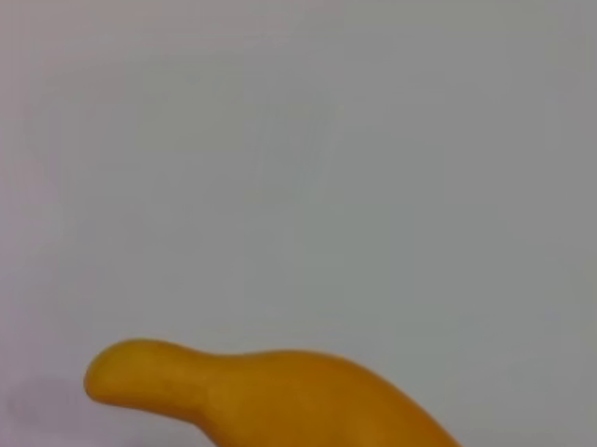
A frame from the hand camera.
the surface at (x=360, y=314) distance from lens (mm)	293
the surface at (x=113, y=171) compared to the surface at (x=525, y=85), nearer	surface at (x=113, y=171)
range the surface at (x=96, y=262) to the surface at (x=360, y=314) (mm)	83
the surface at (x=368, y=46) or the surface at (x=96, y=333) in front	surface at (x=96, y=333)
